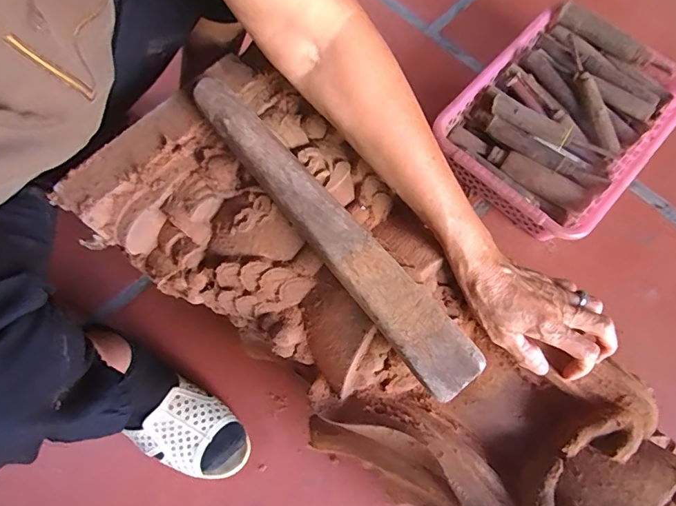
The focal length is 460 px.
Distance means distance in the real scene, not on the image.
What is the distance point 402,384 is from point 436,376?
2.95 inches

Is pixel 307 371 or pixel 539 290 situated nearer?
pixel 539 290

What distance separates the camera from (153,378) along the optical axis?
0.519m

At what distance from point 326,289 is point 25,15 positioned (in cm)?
27.6

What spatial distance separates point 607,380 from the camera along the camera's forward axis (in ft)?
1.363

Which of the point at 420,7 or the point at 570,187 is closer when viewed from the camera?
the point at 570,187

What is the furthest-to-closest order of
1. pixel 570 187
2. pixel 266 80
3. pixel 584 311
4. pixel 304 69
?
pixel 570 187 > pixel 266 80 > pixel 584 311 > pixel 304 69

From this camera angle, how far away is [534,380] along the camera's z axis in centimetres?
43.5

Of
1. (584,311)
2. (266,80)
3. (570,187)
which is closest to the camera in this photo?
(584,311)

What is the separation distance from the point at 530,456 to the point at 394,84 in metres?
0.338

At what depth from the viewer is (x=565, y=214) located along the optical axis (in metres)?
0.594

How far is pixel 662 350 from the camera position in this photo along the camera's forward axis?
57.8 centimetres

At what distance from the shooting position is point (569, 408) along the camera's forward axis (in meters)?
0.414

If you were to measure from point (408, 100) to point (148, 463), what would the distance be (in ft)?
1.577

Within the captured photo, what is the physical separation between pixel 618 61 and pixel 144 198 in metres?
0.650

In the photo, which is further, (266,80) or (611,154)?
(611,154)

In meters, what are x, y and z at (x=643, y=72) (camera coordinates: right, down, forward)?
(0.425, -0.252, 0.652)

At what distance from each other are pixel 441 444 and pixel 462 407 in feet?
0.144

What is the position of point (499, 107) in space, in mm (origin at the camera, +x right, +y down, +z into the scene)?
(214, -193, 622)

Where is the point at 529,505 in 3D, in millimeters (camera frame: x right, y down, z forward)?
(162, 214, 377)

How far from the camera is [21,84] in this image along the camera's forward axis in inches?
9.92

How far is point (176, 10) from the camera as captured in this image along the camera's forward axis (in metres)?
0.456

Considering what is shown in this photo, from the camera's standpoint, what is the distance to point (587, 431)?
0.392 m
